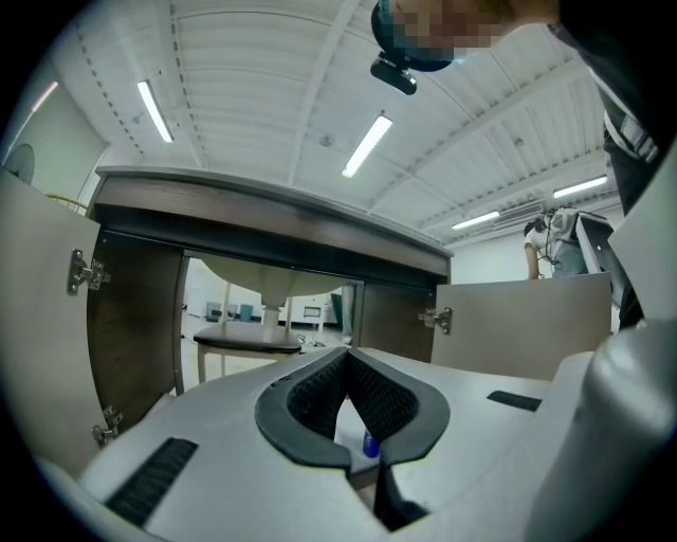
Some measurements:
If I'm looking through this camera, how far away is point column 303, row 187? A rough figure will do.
3.0m
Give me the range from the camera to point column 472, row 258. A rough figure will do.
3.8m
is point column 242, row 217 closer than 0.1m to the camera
no
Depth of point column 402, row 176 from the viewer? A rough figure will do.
2.5m
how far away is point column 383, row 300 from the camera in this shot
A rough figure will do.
0.6m
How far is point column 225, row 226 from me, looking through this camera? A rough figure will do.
0.2m
